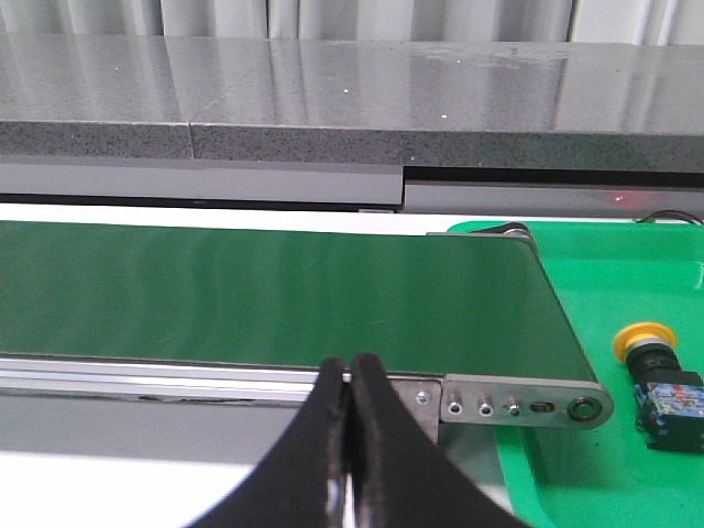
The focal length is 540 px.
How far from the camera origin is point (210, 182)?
1.966ft

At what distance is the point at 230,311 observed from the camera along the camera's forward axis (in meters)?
0.313

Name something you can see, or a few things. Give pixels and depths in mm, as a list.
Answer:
- green tray (571,484): 291 mm
- button (658,369): 334 mm

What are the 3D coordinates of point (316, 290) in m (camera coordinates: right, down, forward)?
(-0.020, 0.025, 0.334)

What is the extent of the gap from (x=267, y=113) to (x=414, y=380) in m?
0.413

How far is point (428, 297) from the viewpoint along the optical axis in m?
0.328

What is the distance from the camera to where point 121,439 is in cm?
30.8

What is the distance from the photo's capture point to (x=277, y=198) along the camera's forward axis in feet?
1.990

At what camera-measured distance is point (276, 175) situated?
591mm

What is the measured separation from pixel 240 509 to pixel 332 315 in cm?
25.0

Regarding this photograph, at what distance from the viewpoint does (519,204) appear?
598 mm

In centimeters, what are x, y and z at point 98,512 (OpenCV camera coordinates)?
(-12.6, 13.1, 27.6)

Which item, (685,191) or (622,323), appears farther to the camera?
(685,191)

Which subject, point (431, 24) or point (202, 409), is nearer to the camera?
point (202, 409)

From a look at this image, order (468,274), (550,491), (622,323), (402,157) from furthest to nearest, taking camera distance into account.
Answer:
1. (402,157)
2. (622,323)
3. (468,274)
4. (550,491)

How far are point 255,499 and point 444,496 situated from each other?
2.3 centimetres

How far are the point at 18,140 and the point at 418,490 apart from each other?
2.074 ft

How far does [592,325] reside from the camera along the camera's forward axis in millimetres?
422
